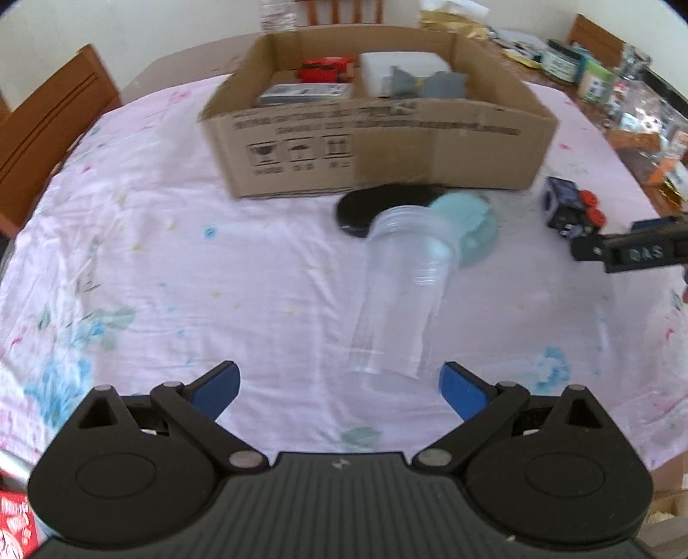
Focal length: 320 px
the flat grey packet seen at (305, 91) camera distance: 26 cm
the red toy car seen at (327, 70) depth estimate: 28 cm
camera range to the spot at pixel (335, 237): 21 cm
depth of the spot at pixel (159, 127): 31 cm
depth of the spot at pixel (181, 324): 18 cm
